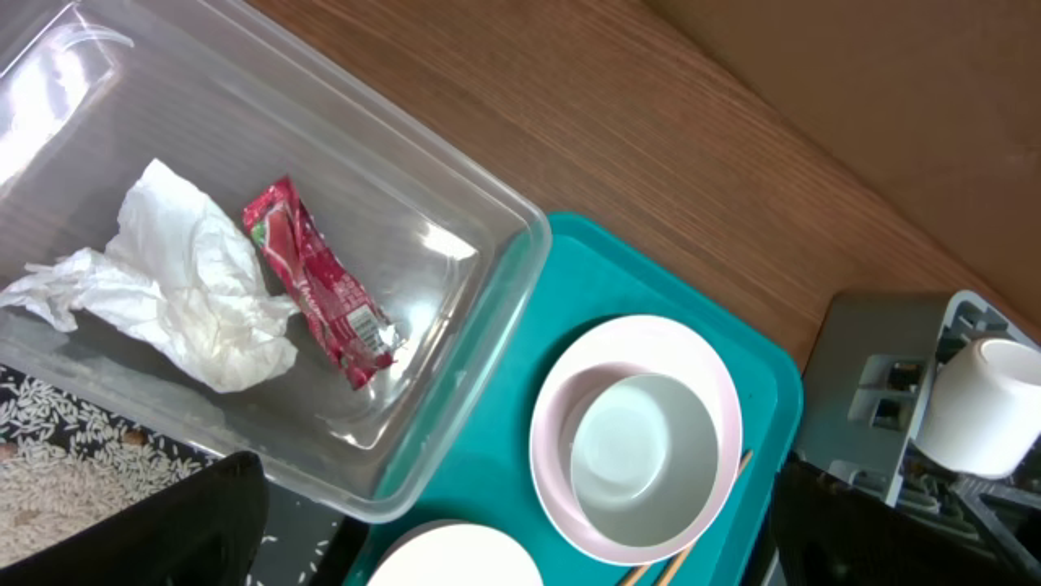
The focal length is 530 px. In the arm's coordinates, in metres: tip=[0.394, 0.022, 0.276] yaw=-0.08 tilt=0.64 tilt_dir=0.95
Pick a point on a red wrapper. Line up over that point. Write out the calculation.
Red wrapper: at (352, 327)
Spot straight below the gripper: (375, 379)
Offset right in the image ≈ -0.015 m
Offset up in the image ≈ 0.031 m
Image right, in the arm's axes = (cos(yaw), sin(yaw)) = (cos(-0.08), sin(-0.08)) = (0.997, -0.080)
Image up, in the arm's axes = (-sin(yaw), cos(yaw)) = (0.080, 0.997)
Move = offset right × image right + offset up × image up = -0.015 × (0.997, -0.080) + 0.031 × (0.080, 0.997) = (-0.012, 0.032) m
Target = tip + move = (0.394, 0.022) + (-0.012, 0.032) = (0.382, 0.054) m
Distance to move = √((-0.012)² + 0.032²) = 0.034 m
Lined up before the move (within 0.02 m)? 0.034 ≥ 0.02, so no
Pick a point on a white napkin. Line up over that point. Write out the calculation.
White napkin: at (171, 285)
Spot straight below the gripper: (375, 379)
Offset right in the image ≈ -0.110 m
Offset up in the image ≈ 0.051 m
Image right, in the arm's axes = (cos(yaw), sin(yaw)) = (cos(-0.08), sin(-0.08)) = (0.997, -0.080)
Image up, in the arm's axes = (-sin(yaw), cos(yaw)) = (0.080, 0.997)
Move = offset right × image right + offset up × image up = -0.110 × (0.997, -0.080) + 0.051 × (0.080, 0.997) = (-0.106, 0.060) m
Target = tip + move = (0.394, 0.022) + (-0.106, 0.060) = (0.288, 0.082) m
Distance to move = √((-0.106)² + 0.060²) = 0.122 m
Lined up before the move (within 0.02 m)? 0.122 ≥ 0.02, so no
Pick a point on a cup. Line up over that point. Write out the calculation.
Cup: at (981, 422)
Spot straight below the gripper: (375, 379)
Offset right in the image ≈ 0.398 m
Offset up in the image ≈ -0.029 m
Image right, in the arm's axes = (cos(yaw), sin(yaw)) = (cos(-0.08), sin(-0.08)) = (0.997, -0.080)
Image up, in the arm's axes = (-sin(yaw), cos(yaw)) = (0.080, 0.997)
Move = offset right × image right + offset up × image up = 0.398 × (0.997, -0.080) + (-0.029) × (0.080, 0.997) = (0.394, -0.061) m
Target = tip + move = (0.394, 0.022) + (0.394, -0.061) = (0.788, -0.039) m
Distance to move = √(0.394² + (-0.061)²) = 0.399 m
Lined up before the move (within 0.02 m)? 0.399 ≥ 0.02, so no
